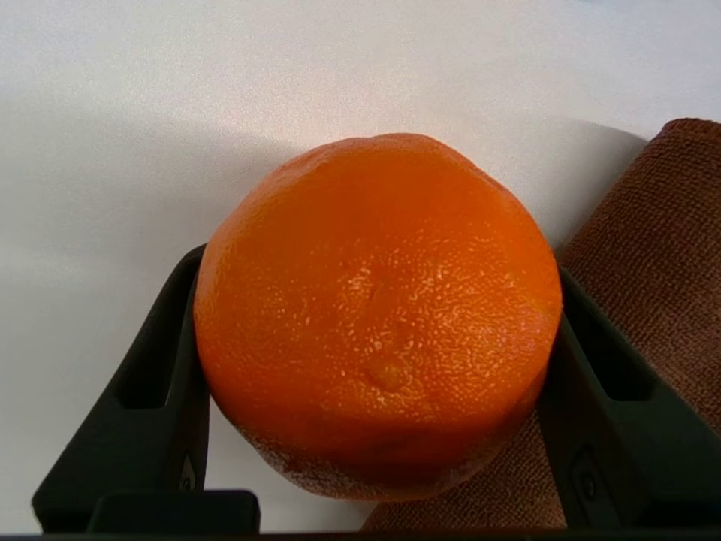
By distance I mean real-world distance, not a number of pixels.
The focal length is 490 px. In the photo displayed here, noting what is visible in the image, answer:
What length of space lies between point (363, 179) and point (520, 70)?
8.7 cm

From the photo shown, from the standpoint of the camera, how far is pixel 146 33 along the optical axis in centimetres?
12.5

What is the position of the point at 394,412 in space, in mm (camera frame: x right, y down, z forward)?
(5, 21, 73)

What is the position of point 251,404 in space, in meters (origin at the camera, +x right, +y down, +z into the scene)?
(-0.018, 0.022, 0.077)

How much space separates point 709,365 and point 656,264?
2.8 centimetres

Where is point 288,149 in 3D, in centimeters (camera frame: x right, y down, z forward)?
(-2.0, -3.4, 13.5)

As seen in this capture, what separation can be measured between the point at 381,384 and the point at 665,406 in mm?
46

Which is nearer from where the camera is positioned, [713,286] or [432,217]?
[432,217]

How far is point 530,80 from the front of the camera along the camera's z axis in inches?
5.61

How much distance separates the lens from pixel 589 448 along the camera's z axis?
8.1 centimetres

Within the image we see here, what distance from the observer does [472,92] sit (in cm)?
14.1

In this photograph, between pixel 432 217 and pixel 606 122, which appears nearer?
pixel 432 217

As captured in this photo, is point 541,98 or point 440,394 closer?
point 440,394

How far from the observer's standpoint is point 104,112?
12.6 cm

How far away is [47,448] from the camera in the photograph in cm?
13.9

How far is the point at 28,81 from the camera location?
12.2cm

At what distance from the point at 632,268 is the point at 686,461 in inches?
2.56

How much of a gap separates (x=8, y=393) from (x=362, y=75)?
0.137 metres

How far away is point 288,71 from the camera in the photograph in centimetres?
13.2

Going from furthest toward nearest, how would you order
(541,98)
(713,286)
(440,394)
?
(541,98) → (713,286) → (440,394)

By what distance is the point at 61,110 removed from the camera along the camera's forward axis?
4.90 inches

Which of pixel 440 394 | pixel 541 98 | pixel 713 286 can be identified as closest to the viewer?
pixel 440 394
